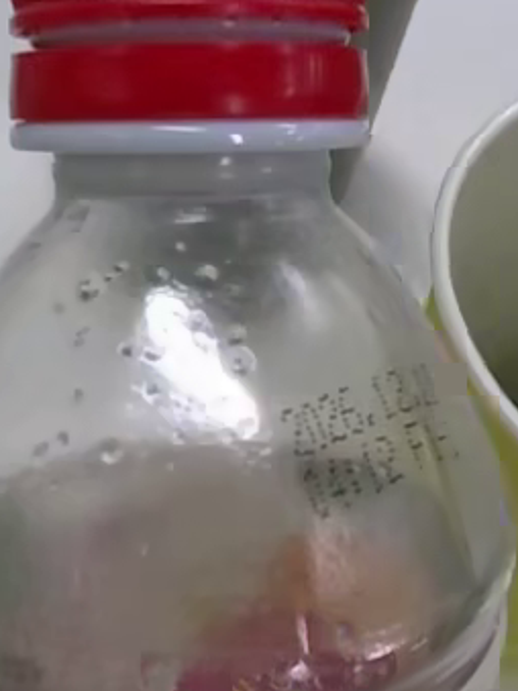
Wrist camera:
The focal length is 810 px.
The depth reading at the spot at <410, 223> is 23.1 inches.
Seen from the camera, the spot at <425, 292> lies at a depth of 21.8 inches.
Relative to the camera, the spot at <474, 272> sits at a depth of 14.0 inches.
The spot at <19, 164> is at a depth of 23.6 inches.
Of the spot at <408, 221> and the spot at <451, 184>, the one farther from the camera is the spot at <408, 221>.
